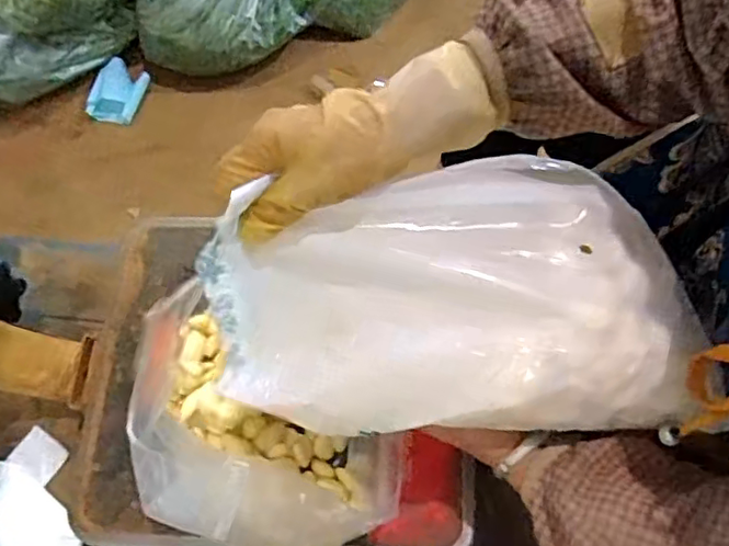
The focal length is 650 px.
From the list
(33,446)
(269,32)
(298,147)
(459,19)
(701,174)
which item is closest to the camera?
(298,147)

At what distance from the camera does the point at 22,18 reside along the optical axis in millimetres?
898

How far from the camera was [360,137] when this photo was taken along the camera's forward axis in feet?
1.13

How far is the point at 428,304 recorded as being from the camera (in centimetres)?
37.6

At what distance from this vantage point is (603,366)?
14.30 inches

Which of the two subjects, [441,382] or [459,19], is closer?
[441,382]

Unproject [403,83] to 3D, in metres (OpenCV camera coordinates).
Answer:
(0.021, -0.102, 0.350)

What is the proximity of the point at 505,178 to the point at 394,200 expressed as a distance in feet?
0.23

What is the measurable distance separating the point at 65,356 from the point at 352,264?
0.38 meters

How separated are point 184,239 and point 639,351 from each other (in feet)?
1.38

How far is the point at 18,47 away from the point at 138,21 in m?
0.17

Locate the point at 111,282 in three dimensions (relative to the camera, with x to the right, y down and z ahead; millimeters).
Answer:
(-282, 10, 724)

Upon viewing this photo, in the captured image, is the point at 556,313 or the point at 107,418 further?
the point at 107,418

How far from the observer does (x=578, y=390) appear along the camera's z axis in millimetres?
366

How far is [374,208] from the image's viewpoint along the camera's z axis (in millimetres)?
384

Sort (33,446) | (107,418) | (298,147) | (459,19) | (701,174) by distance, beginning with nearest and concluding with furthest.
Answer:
(298,147) < (701,174) < (107,418) < (33,446) < (459,19)

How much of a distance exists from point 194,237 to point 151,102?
486 millimetres

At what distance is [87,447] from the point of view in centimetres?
56.5

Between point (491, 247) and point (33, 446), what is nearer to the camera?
point (491, 247)

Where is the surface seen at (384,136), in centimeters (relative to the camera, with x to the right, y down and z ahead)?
(1.1, -7.4, 35.1)

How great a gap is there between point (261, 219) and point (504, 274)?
0.14 meters

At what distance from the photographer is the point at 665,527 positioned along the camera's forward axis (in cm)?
35.0

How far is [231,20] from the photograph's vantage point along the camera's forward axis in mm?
939
